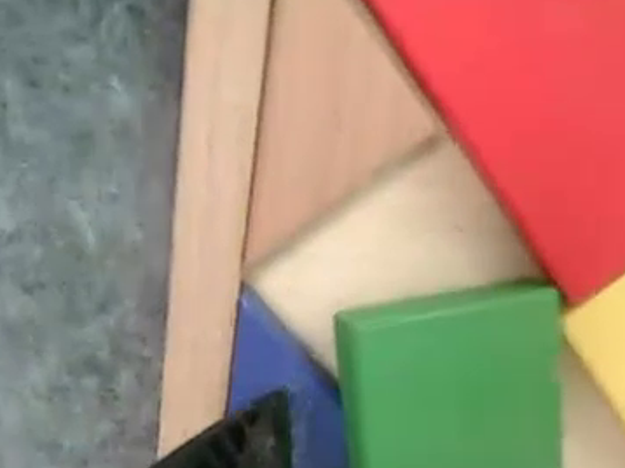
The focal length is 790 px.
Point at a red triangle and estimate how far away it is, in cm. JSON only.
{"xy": [617, 102], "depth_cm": 12.2}
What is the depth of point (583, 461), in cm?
15.9
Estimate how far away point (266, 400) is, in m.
0.129
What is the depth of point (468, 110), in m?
0.119
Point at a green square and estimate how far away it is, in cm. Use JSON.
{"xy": [451, 386], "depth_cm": 12.9}
